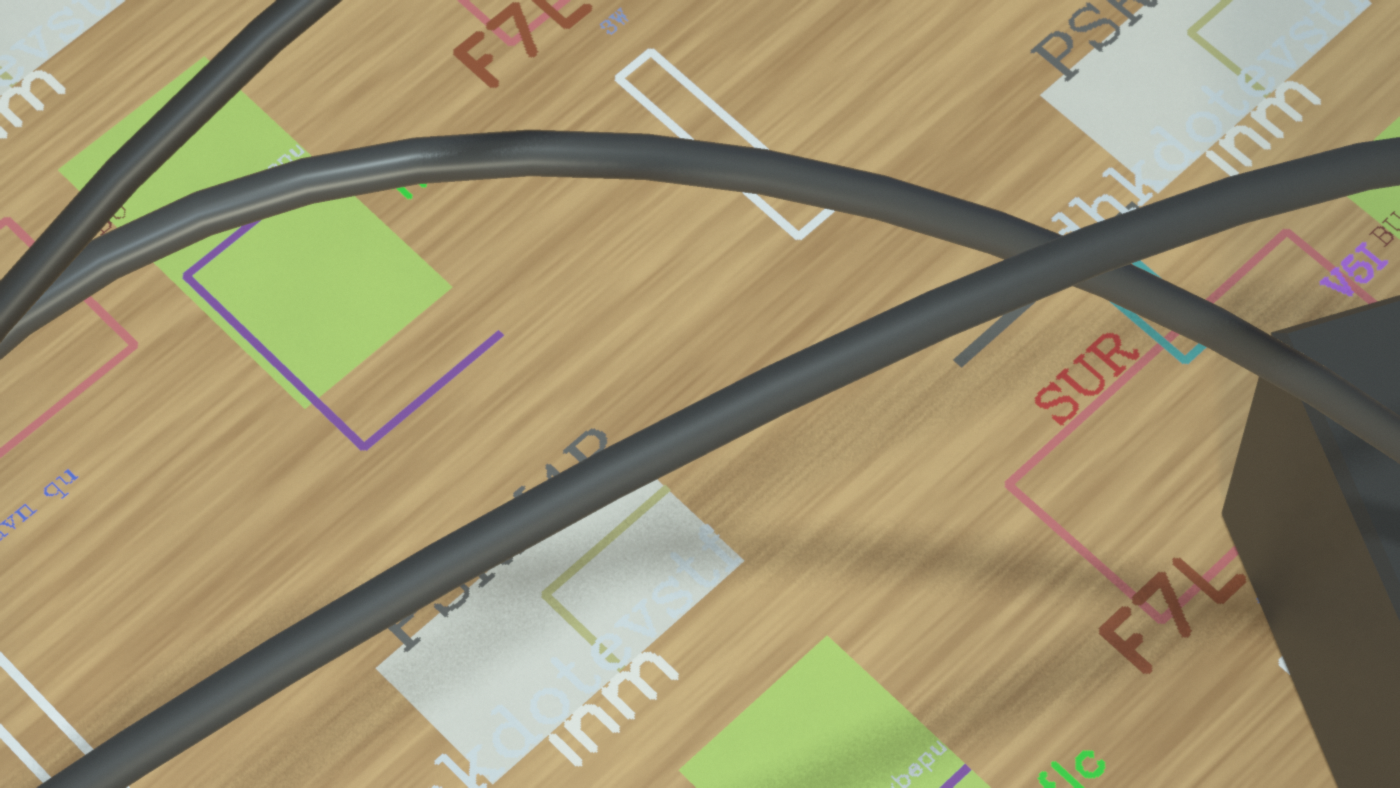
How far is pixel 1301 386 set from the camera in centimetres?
53.4

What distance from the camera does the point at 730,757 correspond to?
25.92 inches

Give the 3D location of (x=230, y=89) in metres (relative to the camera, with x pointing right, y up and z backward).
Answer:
(-0.055, 0.036, -0.417)

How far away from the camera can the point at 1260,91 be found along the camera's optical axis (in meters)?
0.723

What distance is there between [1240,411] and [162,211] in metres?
0.275

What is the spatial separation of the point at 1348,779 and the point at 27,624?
246 mm

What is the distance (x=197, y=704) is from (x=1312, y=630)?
253 mm

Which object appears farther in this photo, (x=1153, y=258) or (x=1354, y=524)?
(x=1153, y=258)

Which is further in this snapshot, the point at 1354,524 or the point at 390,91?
the point at 390,91

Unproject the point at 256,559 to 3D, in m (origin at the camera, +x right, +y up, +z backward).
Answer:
(-0.084, -0.031, -0.678)

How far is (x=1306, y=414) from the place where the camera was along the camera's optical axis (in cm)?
60.7

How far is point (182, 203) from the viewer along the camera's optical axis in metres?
0.481

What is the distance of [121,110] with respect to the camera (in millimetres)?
724

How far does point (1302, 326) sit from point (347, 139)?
0.685ft

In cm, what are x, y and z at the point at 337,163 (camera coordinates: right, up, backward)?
(-4.9, 3.1, -47.9)

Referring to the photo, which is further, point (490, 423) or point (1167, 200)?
point (490, 423)

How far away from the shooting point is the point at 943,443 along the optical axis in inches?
27.07

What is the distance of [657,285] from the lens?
27.73 inches

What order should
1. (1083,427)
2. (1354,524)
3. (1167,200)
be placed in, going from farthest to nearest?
(1083,427) → (1354,524) → (1167,200)

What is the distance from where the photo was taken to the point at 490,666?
66.7 cm

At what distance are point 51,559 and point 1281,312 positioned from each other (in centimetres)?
24.3

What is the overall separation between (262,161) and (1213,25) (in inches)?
7.70

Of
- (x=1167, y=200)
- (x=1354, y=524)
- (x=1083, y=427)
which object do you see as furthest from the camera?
(x=1083, y=427)
